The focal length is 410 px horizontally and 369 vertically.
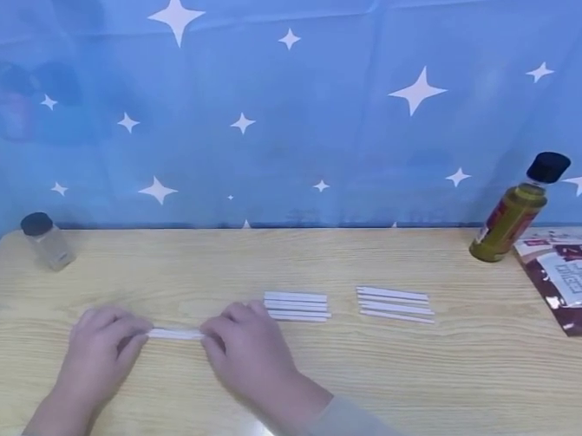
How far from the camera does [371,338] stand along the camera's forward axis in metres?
0.55

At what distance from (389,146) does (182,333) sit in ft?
1.31

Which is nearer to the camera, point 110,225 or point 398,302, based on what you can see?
point 398,302

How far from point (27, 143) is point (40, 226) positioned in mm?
144

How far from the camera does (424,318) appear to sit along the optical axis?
1.890ft

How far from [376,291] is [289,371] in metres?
0.20

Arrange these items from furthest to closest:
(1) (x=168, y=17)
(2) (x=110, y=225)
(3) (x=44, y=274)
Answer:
1. (2) (x=110, y=225)
2. (3) (x=44, y=274)
3. (1) (x=168, y=17)

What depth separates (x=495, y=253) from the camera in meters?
0.65

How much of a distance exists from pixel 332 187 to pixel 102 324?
395 mm

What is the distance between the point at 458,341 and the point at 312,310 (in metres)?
0.18

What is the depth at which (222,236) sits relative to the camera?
2.184 feet

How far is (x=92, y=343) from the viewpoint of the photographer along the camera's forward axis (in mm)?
449

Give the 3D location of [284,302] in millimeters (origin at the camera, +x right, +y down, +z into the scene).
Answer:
(-10, 131, 573)

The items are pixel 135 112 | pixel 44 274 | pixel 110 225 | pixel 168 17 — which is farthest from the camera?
pixel 110 225

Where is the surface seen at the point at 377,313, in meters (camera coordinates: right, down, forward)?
(0.114, 0.144, 0.578)

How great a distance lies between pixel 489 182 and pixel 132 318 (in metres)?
0.54

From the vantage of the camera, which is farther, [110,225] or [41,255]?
[110,225]

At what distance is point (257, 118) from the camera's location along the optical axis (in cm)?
55.2

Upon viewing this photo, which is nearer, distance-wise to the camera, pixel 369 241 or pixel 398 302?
pixel 398 302

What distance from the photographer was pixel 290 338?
0.54 meters

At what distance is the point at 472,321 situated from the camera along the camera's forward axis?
0.58 m

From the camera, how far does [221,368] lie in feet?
1.54

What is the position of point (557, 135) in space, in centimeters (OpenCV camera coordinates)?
(33.1, -11.4, 60.9)
